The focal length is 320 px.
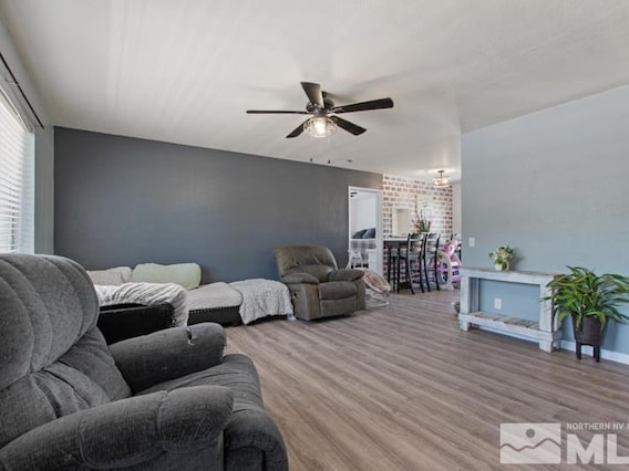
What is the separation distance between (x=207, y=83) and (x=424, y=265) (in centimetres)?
523

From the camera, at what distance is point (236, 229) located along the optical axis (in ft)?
16.4

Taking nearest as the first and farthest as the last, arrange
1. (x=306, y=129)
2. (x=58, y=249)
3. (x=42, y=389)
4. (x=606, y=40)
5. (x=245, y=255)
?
1. (x=42, y=389)
2. (x=606, y=40)
3. (x=306, y=129)
4. (x=58, y=249)
5. (x=245, y=255)

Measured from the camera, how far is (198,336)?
169cm

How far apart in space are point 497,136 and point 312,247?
2925 mm

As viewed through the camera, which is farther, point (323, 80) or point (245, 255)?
point (245, 255)

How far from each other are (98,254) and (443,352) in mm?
4171

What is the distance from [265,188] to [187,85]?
8.33ft

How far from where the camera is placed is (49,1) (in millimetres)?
1834

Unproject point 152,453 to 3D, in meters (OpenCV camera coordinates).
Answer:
(-0.43, 0.57, 0.84)

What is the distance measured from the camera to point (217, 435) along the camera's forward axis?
2.88 feet

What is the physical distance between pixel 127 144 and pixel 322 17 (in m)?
3.40

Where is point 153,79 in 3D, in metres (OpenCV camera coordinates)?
(-1.36, -1.32, 2.70)

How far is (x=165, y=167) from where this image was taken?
4.46 m

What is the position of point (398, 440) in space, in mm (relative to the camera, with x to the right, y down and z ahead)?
(456, 1118, 1730)

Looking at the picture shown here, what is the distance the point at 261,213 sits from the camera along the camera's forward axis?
5236 millimetres

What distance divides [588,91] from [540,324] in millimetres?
2211

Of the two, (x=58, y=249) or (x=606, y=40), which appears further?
(x=58, y=249)

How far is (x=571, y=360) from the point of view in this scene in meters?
2.82

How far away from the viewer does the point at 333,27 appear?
201cm

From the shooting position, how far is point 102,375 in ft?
4.38

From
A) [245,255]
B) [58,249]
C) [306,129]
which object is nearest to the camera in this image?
[306,129]

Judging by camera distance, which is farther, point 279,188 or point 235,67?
point 279,188
